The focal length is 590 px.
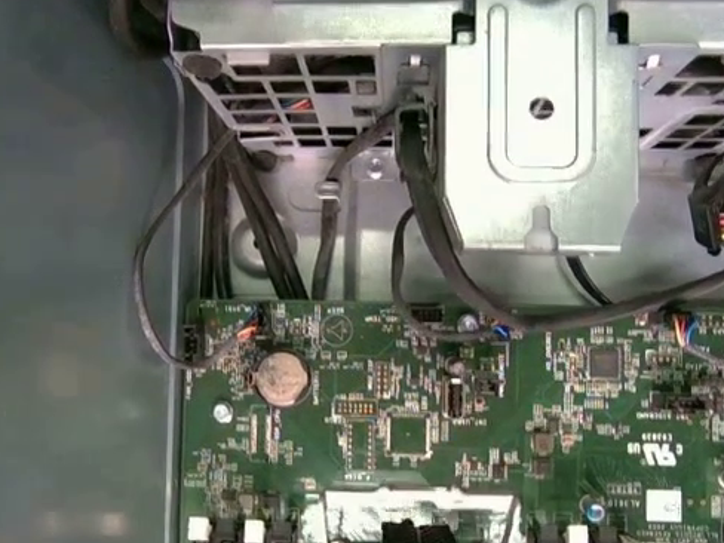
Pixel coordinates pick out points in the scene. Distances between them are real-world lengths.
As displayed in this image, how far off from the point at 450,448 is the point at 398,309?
0.06 m

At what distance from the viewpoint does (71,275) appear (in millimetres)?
157

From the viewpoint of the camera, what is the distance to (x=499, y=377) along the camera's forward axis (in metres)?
0.22

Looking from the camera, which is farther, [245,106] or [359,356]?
[359,356]

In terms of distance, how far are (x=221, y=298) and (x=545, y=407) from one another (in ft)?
0.45

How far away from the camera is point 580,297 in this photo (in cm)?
23.6

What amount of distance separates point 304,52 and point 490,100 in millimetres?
51

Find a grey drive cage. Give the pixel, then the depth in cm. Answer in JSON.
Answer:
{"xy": [534, 107], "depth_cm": 15.0}

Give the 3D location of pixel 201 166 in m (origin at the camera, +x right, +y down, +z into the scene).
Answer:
(-0.059, -0.038, 0.217)

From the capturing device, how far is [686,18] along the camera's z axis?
0.500 feet

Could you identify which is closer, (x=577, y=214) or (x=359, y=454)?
(x=577, y=214)

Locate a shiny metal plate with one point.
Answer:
[401,509]

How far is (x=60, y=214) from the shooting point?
152 mm

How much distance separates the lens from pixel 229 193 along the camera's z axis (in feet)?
0.82

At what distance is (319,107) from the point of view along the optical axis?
0.20 m

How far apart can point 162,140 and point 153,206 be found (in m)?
0.03

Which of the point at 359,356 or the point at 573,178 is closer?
the point at 573,178

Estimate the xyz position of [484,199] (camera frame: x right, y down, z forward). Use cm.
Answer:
(3.0, -1.8, 14.7)

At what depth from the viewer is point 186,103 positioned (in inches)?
9.13
